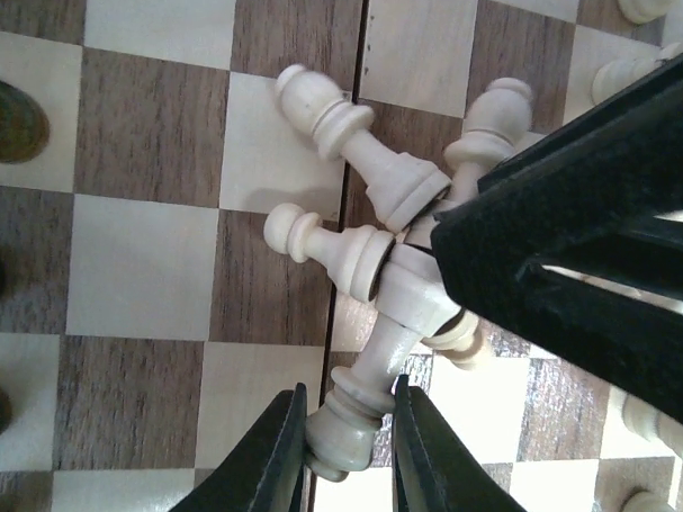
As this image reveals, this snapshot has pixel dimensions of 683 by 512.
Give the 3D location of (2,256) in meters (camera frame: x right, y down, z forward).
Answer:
(-0.070, 0.000, 0.092)

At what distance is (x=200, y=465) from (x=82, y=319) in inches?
1.70

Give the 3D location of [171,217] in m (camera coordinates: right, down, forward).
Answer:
(-0.038, -0.008, 0.098)

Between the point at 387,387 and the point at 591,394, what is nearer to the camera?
the point at 387,387

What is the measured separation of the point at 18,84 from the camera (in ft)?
0.29

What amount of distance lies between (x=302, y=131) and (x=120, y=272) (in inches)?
1.99

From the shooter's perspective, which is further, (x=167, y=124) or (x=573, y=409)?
(x=573, y=409)

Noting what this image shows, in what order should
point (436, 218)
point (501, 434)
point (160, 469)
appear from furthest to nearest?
1. point (501, 434)
2. point (160, 469)
3. point (436, 218)

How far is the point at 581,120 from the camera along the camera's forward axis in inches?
2.76

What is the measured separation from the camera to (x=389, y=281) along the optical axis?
8.4 centimetres

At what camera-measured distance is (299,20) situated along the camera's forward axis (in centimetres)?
10.0

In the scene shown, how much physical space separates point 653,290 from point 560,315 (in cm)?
2.9

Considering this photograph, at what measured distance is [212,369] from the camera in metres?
0.10

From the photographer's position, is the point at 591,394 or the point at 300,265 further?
the point at 591,394

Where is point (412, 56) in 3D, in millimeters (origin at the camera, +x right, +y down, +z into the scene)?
(17, -48, 107)

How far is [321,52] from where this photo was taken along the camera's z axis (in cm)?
10.2

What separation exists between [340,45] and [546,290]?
0.242 ft

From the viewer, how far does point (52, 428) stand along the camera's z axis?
9.6 cm

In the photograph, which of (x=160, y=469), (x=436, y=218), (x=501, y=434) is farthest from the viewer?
(x=501, y=434)

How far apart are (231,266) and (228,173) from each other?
2.1 centimetres

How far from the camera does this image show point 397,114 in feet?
0.35

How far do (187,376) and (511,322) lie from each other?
7.3cm

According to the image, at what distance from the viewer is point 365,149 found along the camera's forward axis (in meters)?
0.09
